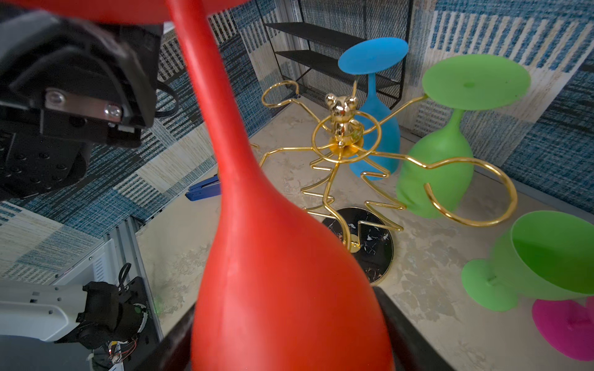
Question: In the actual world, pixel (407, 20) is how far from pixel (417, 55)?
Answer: 7.0 cm.

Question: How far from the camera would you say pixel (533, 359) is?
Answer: 29.0 cm.

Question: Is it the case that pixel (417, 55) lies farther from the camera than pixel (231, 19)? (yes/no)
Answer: No.

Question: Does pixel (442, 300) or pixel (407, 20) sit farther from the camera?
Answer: Pixel (407, 20).

